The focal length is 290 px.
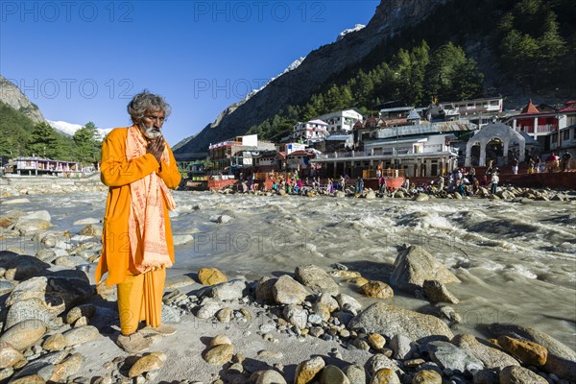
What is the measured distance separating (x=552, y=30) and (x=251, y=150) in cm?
6434

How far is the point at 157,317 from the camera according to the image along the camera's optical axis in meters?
2.37

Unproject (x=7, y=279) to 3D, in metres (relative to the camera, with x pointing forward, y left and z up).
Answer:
(3.57, 3.48, -1.09)

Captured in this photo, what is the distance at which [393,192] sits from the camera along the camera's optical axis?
22.6m

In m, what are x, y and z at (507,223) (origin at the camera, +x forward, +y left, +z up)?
(9.10, -6.94, -0.99)

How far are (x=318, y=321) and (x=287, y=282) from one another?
2.02ft

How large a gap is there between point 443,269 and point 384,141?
115 ft

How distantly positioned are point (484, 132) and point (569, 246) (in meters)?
25.7

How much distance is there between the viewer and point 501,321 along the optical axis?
3.22 m

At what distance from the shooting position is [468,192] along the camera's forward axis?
19.8 m

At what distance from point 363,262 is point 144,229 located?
14.1ft

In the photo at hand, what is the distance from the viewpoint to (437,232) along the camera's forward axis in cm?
848

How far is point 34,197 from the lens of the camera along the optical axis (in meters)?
26.8

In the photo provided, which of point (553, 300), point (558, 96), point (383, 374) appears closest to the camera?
point (383, 374)

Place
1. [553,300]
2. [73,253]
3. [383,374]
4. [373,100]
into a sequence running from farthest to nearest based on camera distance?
[373,100]
[73,253]
[553,300]
[383,374]

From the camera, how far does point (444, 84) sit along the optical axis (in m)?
61.4

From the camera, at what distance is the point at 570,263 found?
5.54 m

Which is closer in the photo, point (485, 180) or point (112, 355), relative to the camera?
point (112, 355)

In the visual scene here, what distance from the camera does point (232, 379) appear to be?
6.16 ft

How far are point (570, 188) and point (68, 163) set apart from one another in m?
74.7

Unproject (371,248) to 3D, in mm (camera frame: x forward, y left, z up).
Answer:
(6594, -1904, -1287)

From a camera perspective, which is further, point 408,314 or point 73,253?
point 73,253

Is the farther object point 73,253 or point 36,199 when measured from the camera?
point 36,199
